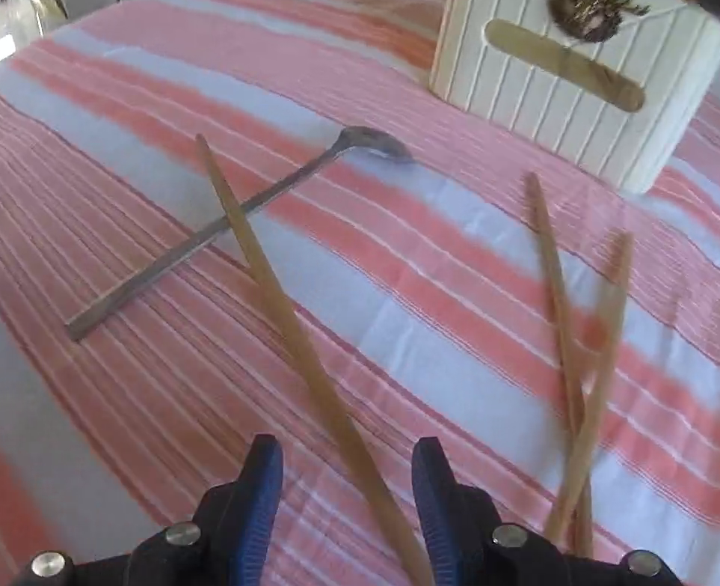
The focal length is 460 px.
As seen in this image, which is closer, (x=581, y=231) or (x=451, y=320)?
(x=451, y=320)

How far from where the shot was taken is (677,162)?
286 millimetres

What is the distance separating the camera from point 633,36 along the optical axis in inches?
7.05

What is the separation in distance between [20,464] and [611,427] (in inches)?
8.15

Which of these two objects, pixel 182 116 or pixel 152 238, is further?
pixel 182 116

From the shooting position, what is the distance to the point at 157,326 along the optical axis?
0.494ft

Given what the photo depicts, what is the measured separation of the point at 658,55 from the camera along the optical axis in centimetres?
17.7

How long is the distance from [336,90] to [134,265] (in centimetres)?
16.8

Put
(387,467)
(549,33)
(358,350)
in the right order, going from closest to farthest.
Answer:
(387,467), (358,350), (549,33)

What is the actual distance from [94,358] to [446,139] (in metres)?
0.205

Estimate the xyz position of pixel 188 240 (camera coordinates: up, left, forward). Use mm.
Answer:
(22, 69, 177)

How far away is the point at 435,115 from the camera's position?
260 mm

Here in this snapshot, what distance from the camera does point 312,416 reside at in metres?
0.138

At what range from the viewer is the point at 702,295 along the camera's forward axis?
0.201 metres

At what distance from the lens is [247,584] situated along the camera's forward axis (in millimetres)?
70

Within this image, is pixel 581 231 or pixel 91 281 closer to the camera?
pixel 91 281

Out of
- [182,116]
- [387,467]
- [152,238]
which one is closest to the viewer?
[387,467]

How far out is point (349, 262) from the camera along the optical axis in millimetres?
179

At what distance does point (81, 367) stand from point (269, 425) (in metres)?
0.070

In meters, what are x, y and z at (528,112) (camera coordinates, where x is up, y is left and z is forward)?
(0.108, -0.100, 0.246)

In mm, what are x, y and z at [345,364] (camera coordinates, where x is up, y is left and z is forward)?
(-24, 5, 151)

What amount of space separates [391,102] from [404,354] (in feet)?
0.569
